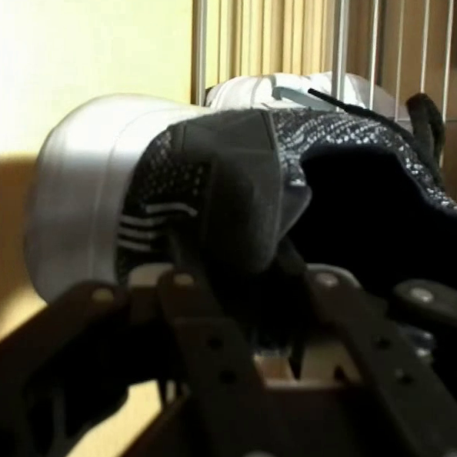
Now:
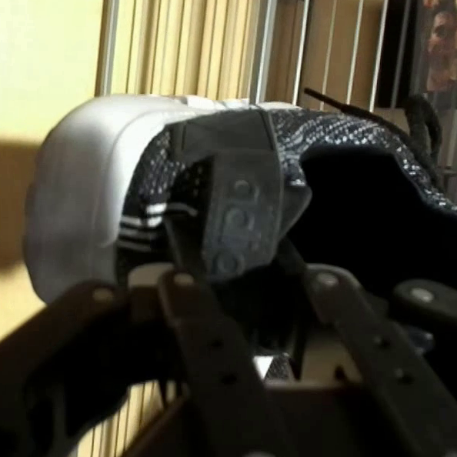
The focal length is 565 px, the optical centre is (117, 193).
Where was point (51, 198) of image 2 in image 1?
moved
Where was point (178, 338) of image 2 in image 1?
on the gripper
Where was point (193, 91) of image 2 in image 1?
[279, 69]
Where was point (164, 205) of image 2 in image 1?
moved
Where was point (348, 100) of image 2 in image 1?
[424, 64]
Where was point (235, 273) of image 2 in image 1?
moved
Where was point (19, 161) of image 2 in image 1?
hidden
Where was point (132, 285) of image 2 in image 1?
on the gripper
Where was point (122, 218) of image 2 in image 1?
moved
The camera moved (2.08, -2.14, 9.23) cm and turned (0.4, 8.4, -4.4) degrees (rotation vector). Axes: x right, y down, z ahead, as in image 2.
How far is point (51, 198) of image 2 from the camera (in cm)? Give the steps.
Same point in image 1: it moved, so can't triangulate
Depth ≈ 17.7 cm
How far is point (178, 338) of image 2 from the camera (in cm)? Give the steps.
Same point in image 1: it moves with the camera, so can't triangulate
Depth ≈ 9.8 cm
